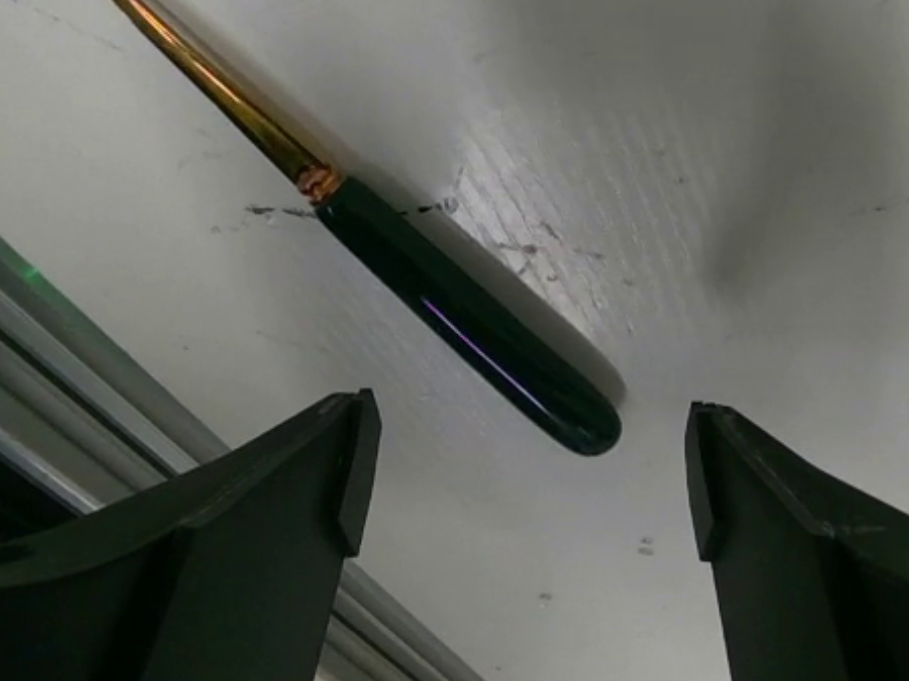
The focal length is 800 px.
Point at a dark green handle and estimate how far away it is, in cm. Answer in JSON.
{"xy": [542, 384], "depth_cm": 16.7}
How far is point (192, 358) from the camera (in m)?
0.180
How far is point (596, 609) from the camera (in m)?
0.240
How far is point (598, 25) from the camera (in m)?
0.125
